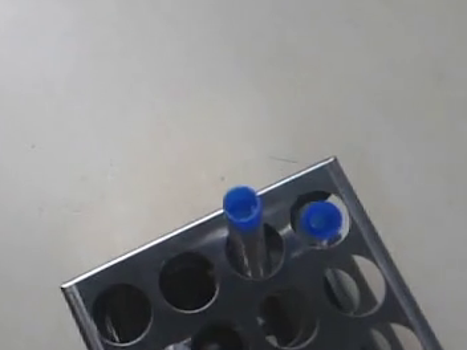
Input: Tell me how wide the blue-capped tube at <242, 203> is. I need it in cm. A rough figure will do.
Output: Something like 1 cm.
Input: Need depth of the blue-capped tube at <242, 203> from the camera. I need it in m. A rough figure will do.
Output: Roughly 0.19 m.
